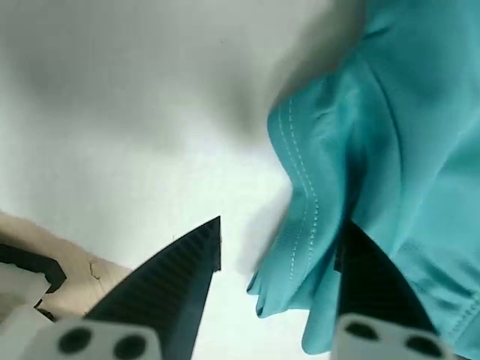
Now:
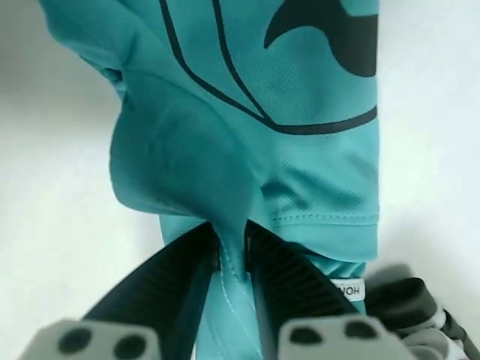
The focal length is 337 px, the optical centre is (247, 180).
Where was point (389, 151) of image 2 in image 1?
out of view
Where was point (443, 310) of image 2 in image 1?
out of view
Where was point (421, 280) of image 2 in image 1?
out of view
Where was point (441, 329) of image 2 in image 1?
out of view
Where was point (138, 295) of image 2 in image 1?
on the gripper
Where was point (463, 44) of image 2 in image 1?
out of view
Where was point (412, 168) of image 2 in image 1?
out of view
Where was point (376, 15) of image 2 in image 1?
out of view
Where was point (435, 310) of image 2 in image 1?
out of view
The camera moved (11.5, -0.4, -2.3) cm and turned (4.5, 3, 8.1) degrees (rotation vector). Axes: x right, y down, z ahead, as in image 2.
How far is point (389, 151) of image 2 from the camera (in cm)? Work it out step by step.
Match in image 1: out of view, so can't triangulate
Estimated depth ≈ 16.0 cm
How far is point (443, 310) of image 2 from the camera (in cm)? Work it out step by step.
Match in image 1: out of view, so can't triangulate
Estimated depth ≈ 18.4 cm
